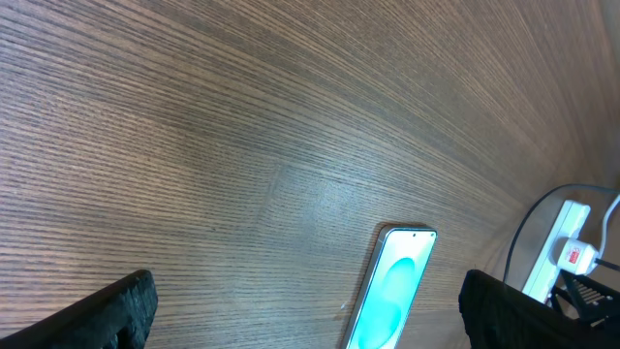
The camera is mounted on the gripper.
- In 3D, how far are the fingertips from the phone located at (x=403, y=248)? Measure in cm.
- ~17.7 centimeters
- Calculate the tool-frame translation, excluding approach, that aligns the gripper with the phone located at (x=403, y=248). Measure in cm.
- right 7.5 centimeters; down 9.2 centimeters
